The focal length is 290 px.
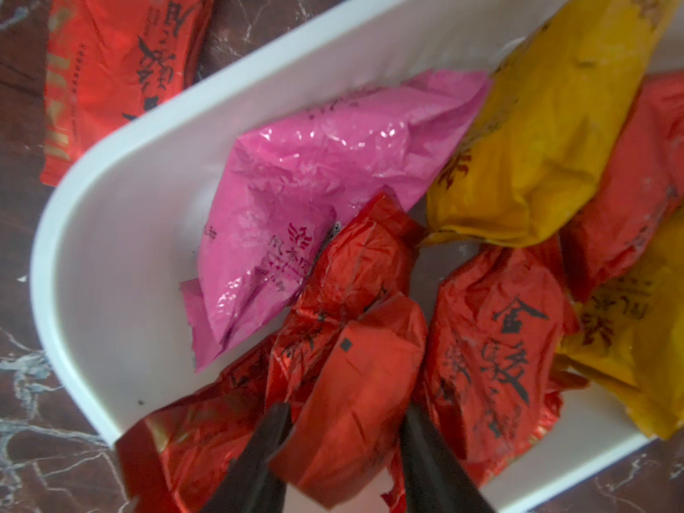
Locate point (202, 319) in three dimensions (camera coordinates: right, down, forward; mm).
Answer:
(-47, 20, 98)

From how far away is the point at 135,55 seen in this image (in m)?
0.114

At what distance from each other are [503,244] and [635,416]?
0.292 ft

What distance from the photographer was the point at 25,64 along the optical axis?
0.121 metres

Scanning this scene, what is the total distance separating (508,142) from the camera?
8.0 cm

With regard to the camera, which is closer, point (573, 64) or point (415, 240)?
point (573, 64)

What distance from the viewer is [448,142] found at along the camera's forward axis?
0.087 meters

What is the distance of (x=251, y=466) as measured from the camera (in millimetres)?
68

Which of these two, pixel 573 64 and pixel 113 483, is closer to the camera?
pixel 573 64

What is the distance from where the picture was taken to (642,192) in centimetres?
9.6

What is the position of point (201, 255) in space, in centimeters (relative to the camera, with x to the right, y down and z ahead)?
(-4.6, -0.1, 9.4)

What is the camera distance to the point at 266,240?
0.095 meters

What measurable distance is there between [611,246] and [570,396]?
0.065 metres

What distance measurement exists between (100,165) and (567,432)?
178 mm

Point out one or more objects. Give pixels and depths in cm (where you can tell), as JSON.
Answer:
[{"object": "red tea bag", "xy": [358, 355], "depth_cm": 8.0}, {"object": "storage box", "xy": [118, 275]}]

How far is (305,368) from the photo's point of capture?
0.305 feet

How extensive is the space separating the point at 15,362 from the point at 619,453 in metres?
0.267
